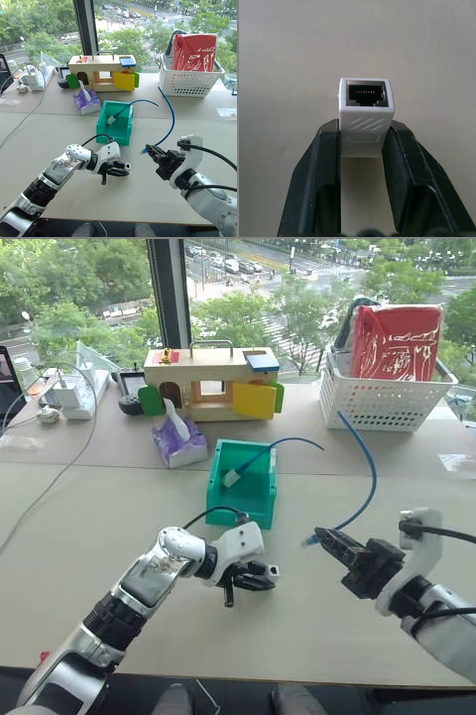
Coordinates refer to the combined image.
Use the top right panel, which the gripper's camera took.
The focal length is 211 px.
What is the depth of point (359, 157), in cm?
9.4
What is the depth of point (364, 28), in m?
0.141
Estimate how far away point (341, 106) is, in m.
0.078
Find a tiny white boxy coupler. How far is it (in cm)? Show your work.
Pixel: (365, 114)
Edge pixels: (339, 117), (392, 118)
Size in pixels = √((392 − 339)² + (118 − 117)²) = 53 px
Physical size ≈ 2.0 cm
Distance = focal length × physical size / size in pixels = 211 × 2.0 / 53 = 8.0 cm
